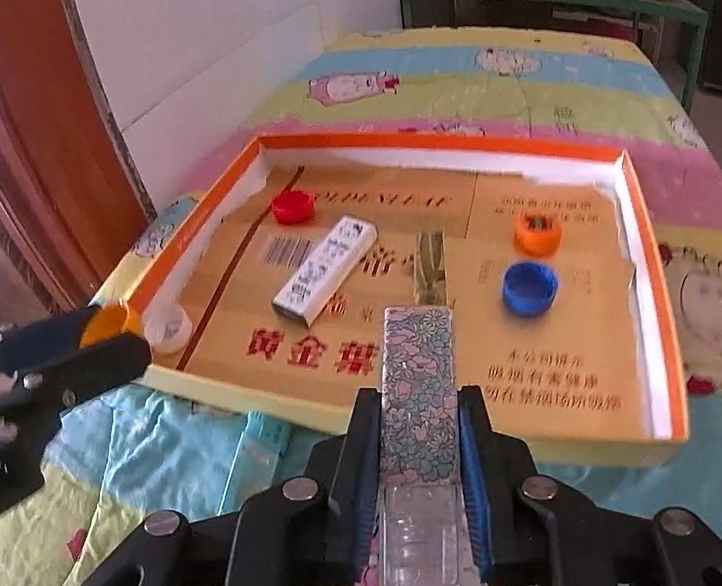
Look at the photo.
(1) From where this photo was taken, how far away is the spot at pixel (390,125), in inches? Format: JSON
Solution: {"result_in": 16.3}
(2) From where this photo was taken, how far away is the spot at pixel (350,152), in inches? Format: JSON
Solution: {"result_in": 14.0}
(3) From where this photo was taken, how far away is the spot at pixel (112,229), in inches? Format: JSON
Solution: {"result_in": 14.2}
